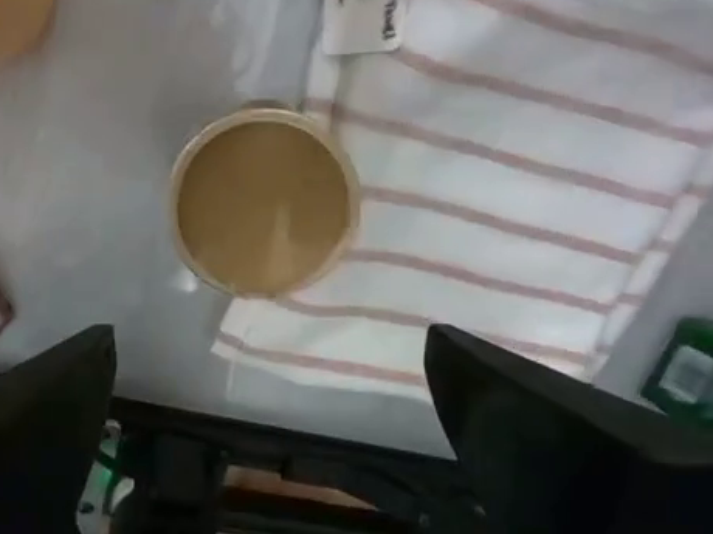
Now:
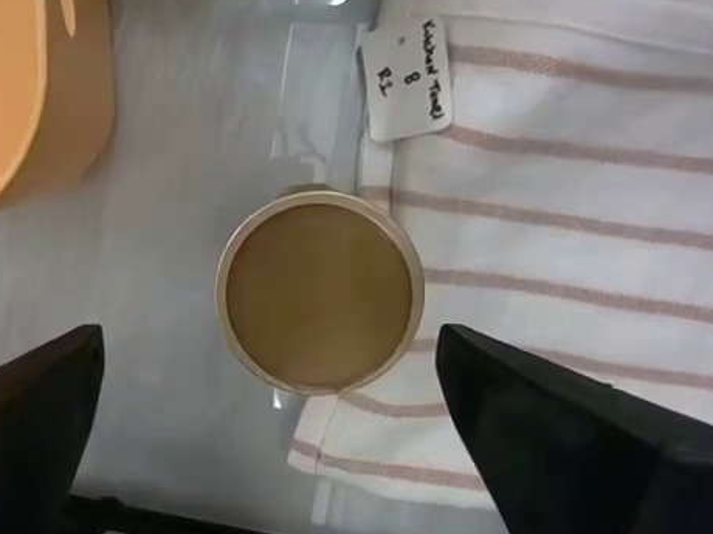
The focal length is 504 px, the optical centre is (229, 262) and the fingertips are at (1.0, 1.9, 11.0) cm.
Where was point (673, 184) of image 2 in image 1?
[580, 128]
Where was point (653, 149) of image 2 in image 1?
[572, 93]
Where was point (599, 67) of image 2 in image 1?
[545, 8]
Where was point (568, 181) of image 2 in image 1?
[493, 115]
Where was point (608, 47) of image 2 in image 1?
out of view
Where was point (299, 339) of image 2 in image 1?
[243, 250]
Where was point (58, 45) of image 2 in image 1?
out of view
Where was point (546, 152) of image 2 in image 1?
[481, 85]
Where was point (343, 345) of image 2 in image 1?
[281, 258]
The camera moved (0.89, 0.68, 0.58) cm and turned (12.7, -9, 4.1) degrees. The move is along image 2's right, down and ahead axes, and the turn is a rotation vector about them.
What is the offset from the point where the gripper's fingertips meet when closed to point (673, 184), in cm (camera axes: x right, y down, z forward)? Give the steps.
Same point in image 1: (580, 128)
Lens distortion: small, but the point shifts too little to triangulate reliably
Depth by eye ≈ 21.6 cm
Right of the camera ≈ 19.3 cm
Down from the camera ≈ -3.4 cm
From the fingertips = (right, down, depth) - fingertips = (19.3, -3.4, 21.6) - (1.0, 1.9, 11.0) = (18.3, -5.3, 10.6) cm
Between the fingers? no
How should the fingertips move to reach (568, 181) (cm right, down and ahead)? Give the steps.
Same point in image 1: (493, 115)
Lens distortion: small, but the point shifts too little to triangulate reliably
Depth by eye ≈ 22.1 cm
Right of the camera = (x - centre x) × depth / focal length = (568 - 229) × 22.1 / 504 = 14.9 cm
Down from the camera = (y - centre y) × depth / focal length = (181 - 262) × 22.1 / 504 = -3.6 cm
From the fingertips = (right, down, depth) - fingertips = (14.9, -3.6, 22.1) - (1.0, 1.9, 11.0) = (13.9, -5.5, 11.1) cm
Between the fingers? no
